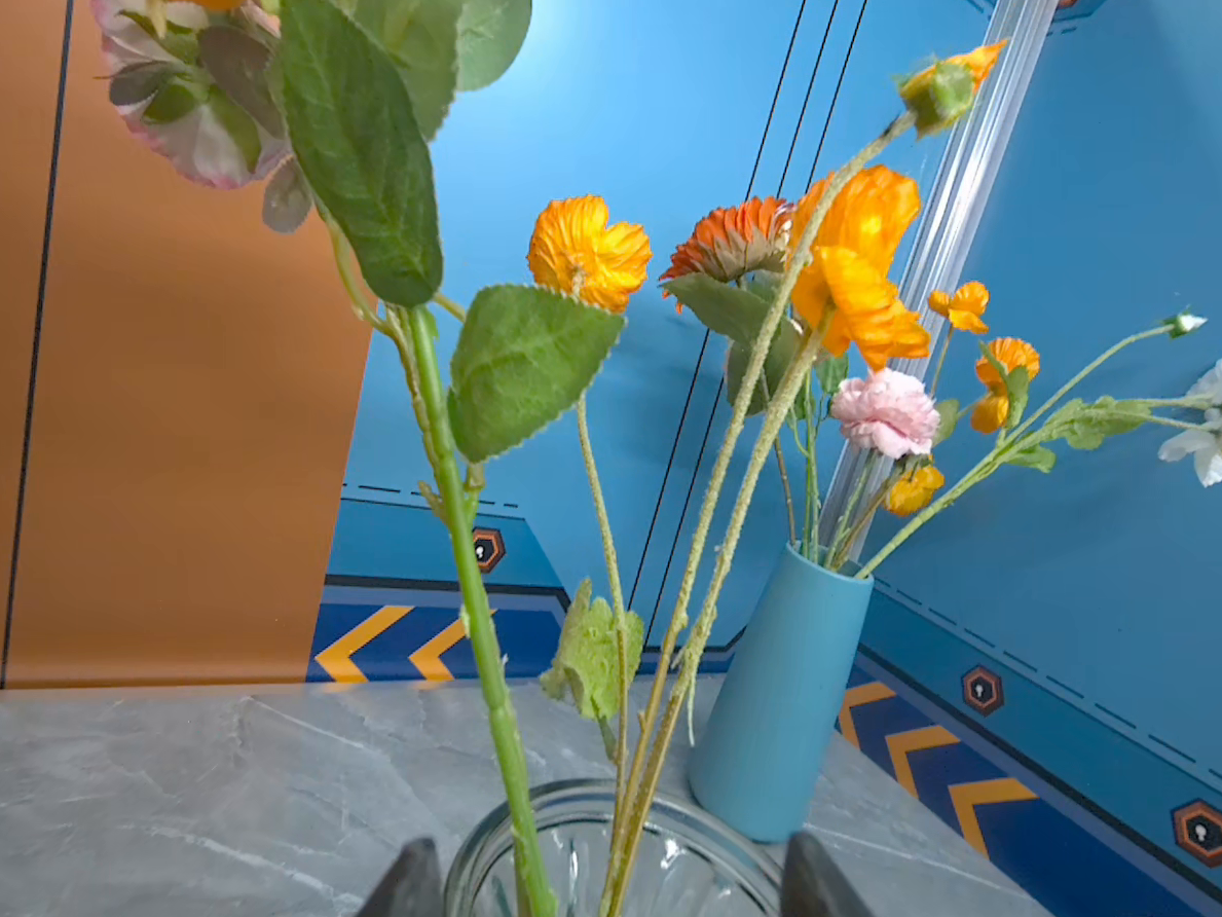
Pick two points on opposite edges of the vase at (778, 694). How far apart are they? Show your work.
Real size: about 8.9 cm
Edge pixels: (725, 677), (838, 713)
Size in pixels = sqrt((838 - 725)^2 + (713 - 677)^2) = 119 px
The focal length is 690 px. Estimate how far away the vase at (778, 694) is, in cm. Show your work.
Depth = focal length * real size / size in pixels = 690 * 8.9 / 119 = 51.6 cm
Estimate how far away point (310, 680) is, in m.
0.609
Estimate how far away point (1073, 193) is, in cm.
70.1
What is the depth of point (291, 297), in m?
0.512
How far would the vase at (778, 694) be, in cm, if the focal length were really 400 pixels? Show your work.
Depth = focal length * real size / size in pixels = 400 * 8.9 / 119 = 29.9 cm
